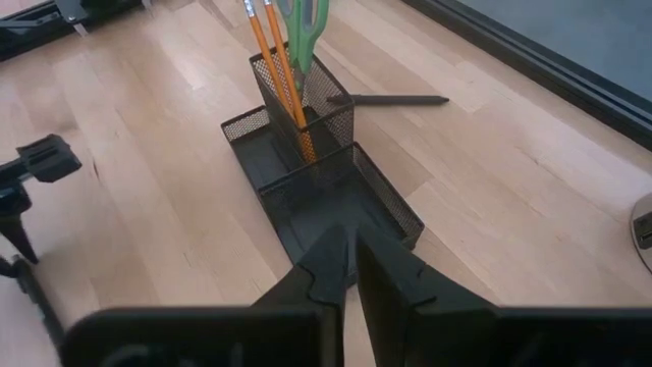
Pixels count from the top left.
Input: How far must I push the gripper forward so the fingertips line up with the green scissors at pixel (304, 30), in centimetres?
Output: 23.8 cm.
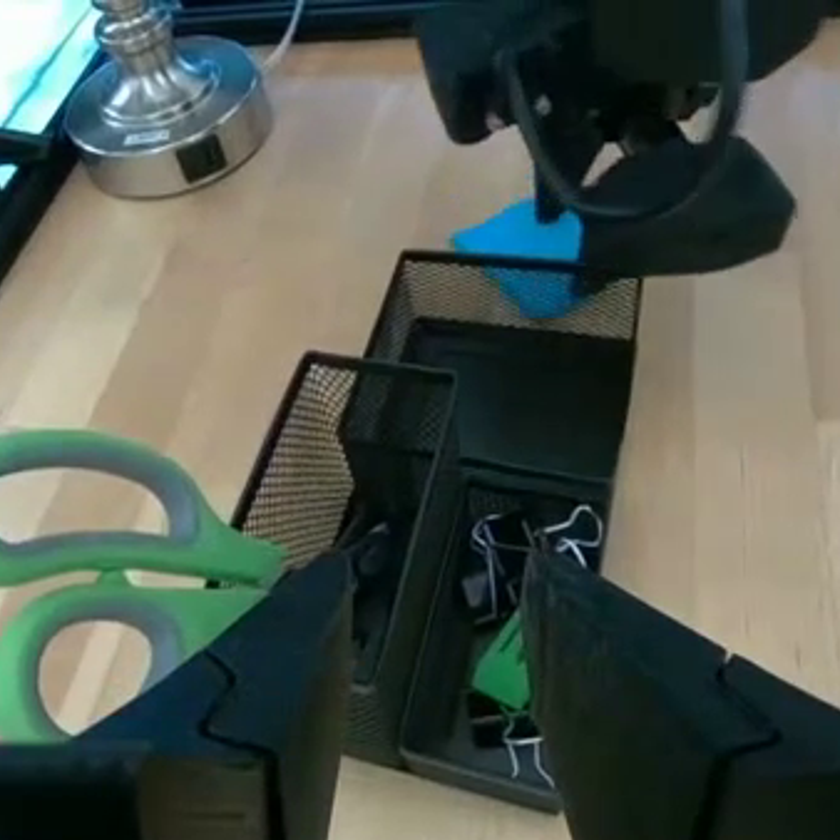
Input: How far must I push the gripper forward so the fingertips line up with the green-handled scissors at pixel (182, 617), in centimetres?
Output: 7.3 cm.
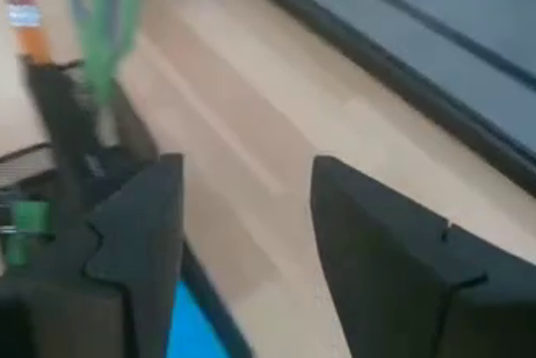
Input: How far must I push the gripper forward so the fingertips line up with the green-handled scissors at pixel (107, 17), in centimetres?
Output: 24.1 cm.
